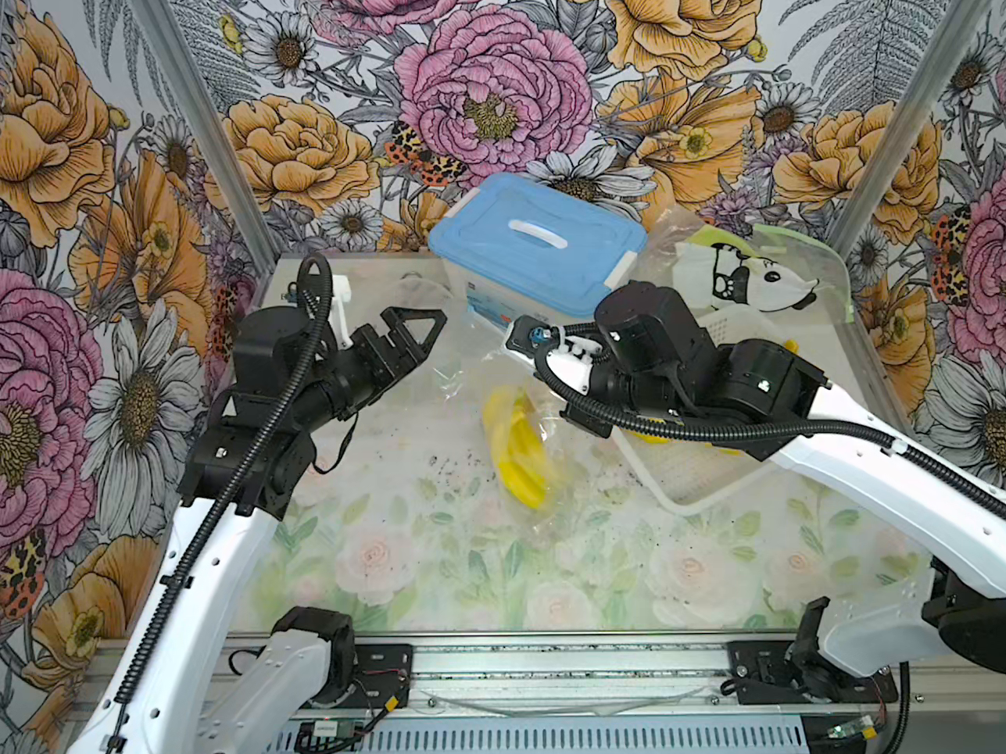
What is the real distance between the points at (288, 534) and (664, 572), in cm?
54.9
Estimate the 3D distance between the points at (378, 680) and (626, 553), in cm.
36.5
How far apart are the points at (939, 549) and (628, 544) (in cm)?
49.2
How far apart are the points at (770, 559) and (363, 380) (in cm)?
64.2
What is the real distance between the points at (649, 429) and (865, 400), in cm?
82.7
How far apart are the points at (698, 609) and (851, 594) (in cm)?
21.8
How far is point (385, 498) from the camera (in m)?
0.911
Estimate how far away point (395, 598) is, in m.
0.818
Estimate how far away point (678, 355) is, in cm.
46.0
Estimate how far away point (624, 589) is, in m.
0.826
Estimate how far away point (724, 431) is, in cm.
44.6
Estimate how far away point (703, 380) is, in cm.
48.0
